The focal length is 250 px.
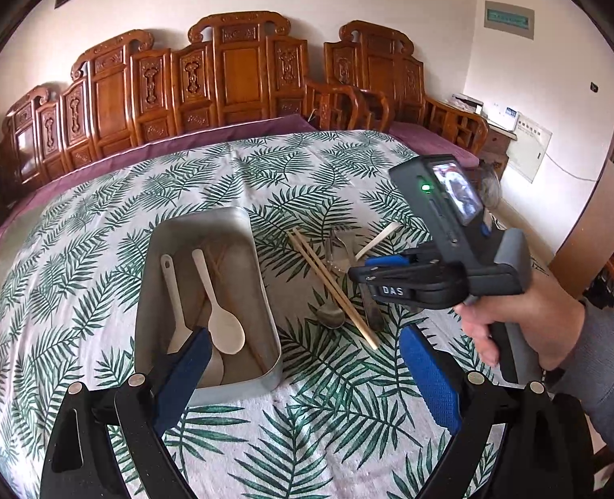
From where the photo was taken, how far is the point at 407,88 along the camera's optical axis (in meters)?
1.232

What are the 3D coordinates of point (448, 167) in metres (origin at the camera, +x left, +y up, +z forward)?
(-0.107, 0.063, 0.158)

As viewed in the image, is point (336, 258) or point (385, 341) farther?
point (336, 258)

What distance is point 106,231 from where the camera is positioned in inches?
12.87

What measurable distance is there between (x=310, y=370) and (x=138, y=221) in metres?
0.357

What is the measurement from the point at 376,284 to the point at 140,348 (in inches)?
7.76

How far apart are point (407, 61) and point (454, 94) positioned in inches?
20.84

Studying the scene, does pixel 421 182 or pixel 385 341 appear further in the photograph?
pixel 385 341

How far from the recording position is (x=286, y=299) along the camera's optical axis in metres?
0.262

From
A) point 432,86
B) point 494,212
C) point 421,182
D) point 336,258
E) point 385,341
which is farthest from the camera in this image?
point 494,212

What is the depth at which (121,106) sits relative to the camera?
0.820 m

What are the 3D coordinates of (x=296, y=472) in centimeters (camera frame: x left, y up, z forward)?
(0.8, -17.5, 13.7)

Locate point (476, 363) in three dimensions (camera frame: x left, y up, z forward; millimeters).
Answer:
(-187, -123, 204)

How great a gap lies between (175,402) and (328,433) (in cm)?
14.8

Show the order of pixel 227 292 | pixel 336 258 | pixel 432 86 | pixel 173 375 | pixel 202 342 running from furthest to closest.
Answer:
pixel 432 86, pixel 336 258, pixel 227 292, pixel 202 342, pixel 173 375

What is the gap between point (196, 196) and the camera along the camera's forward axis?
398 mm

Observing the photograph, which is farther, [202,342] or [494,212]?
[494,212]

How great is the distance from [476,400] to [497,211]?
197.7 centimetres

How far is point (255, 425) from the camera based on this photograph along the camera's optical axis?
166 millimetres

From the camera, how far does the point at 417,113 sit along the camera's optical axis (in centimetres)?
132.5

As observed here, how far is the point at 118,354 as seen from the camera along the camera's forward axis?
0.190 m

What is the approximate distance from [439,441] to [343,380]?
115 millimetres

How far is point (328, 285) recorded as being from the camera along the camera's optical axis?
27.0 cm
